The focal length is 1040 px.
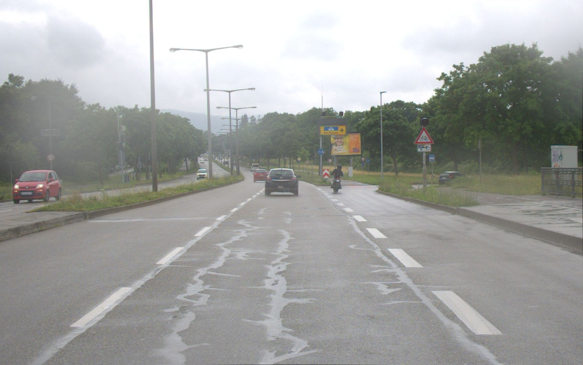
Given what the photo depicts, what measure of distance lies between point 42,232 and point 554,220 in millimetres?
11272

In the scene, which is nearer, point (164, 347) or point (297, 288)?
point (164, 347)

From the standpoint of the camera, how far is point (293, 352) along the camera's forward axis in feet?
27.8

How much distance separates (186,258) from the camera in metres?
16.2

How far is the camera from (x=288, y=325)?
32.1 feet

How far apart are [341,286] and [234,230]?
10036 millimetres

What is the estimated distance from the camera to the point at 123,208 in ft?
103

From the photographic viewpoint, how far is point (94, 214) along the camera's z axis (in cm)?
2727

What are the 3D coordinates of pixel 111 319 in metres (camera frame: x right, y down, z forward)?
(-1.70, 1.33, 9.94)

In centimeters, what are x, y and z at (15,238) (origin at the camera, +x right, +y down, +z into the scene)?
(-525, 113, 1992)

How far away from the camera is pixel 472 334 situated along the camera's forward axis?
31.2 ft

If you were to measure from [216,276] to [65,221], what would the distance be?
1107 cm

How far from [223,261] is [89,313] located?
17.7 feet

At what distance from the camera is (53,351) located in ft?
28.0

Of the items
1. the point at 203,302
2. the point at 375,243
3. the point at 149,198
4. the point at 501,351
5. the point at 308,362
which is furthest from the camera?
the point at 149,198

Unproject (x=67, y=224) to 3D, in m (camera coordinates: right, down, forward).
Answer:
(-5.15, 1.06, 24.10)

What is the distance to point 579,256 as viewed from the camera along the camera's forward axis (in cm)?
1714

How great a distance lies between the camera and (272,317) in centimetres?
1032

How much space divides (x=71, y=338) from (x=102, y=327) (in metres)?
0.69

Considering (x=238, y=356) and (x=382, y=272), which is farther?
(x=382, y=272)

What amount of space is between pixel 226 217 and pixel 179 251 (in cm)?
1037

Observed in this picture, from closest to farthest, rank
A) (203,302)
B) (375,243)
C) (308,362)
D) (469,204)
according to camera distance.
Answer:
(308,362) < (203,302) < (375,243) < (469,204)

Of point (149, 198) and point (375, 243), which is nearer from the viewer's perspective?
point (375, 243)
